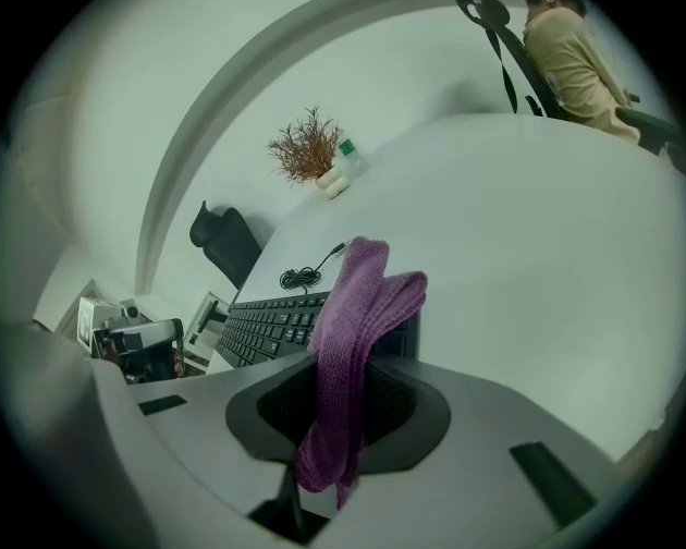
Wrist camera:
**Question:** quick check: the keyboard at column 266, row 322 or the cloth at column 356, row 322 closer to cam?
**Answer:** the cloth

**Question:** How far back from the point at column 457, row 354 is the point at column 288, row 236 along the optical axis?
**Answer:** about 0.444 m

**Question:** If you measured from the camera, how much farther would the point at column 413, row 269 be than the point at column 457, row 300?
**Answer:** about 0.042 m

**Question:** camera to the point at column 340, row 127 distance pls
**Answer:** about 0.627 m

